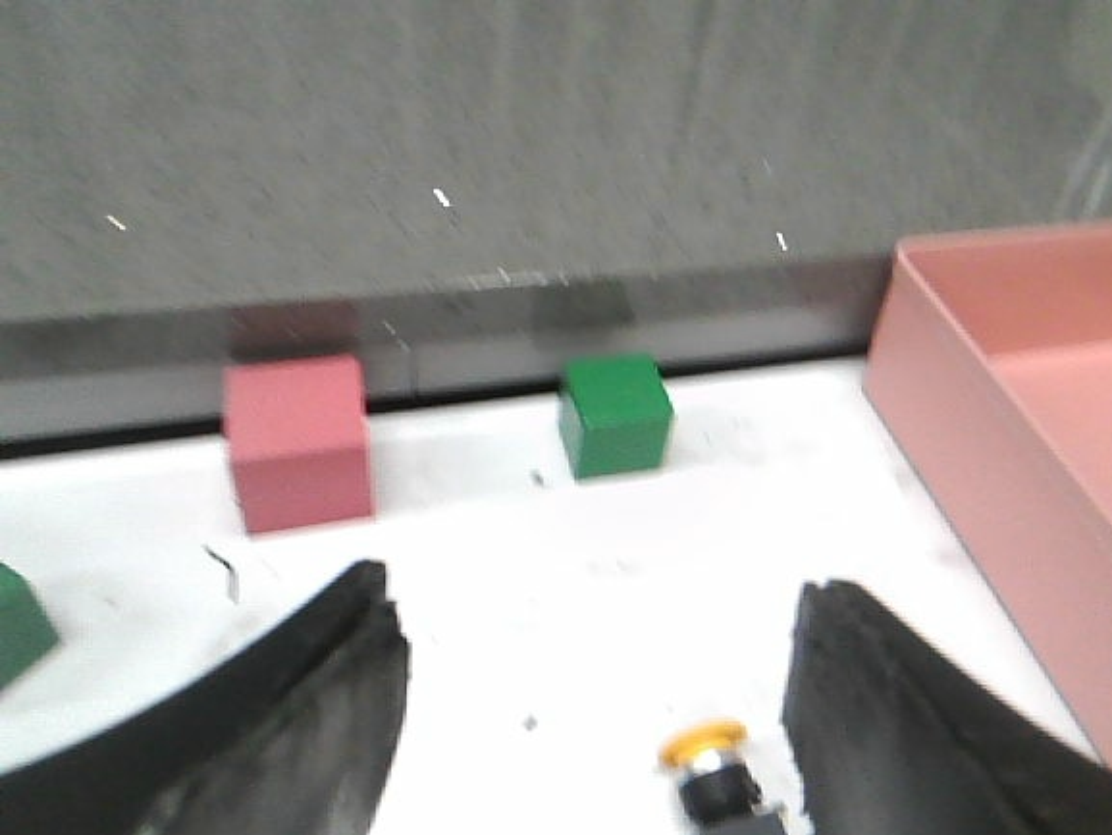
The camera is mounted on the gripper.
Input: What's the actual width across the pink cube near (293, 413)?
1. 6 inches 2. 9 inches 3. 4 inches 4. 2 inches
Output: 4
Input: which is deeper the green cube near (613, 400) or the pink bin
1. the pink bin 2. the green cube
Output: 1
